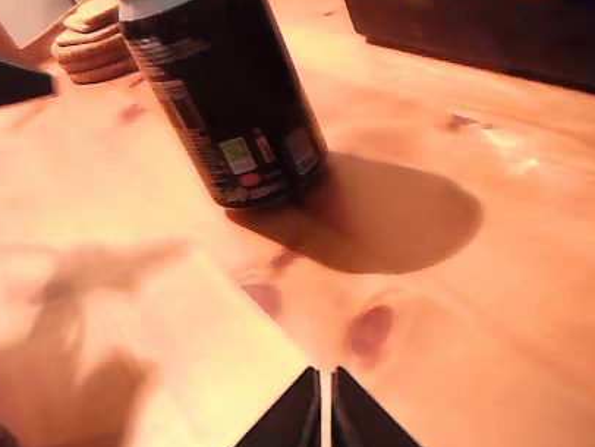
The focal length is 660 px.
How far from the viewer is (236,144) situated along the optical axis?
11.84 inches

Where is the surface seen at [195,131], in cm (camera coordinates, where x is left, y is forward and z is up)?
(4.6, 30.0, 4.1)

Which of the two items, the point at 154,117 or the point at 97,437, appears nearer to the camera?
the point at 97,437

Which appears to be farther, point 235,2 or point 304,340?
point 235,2

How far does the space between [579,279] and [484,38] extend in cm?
16.9

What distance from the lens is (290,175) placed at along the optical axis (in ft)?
1.03

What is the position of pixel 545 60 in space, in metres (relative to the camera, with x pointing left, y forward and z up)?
(-0.116, 0.310, 0.076)

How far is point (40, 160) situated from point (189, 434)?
35.6 centimetres

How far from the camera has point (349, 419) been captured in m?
0.10

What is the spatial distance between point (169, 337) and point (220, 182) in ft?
0.27

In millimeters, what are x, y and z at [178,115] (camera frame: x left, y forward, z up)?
(53, 300, 48)

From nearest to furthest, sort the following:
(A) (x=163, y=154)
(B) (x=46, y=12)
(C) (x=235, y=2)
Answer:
(C) (x=235, y=2) < (A) (x=163, y=154) < (B) (x=46, y=12)

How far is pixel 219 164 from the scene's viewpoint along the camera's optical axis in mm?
308

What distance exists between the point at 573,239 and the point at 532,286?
26mm

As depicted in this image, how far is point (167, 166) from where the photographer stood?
416 millimetres

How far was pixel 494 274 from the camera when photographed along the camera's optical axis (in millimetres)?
229

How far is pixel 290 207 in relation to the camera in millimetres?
320

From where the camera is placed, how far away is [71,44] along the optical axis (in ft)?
2.14

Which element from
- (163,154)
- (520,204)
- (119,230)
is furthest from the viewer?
(163,154)

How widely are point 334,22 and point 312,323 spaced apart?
0.34 m

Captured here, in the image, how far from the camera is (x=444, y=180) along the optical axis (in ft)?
0.94

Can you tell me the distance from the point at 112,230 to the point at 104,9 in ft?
1.10

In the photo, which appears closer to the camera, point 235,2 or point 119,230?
point 235,2
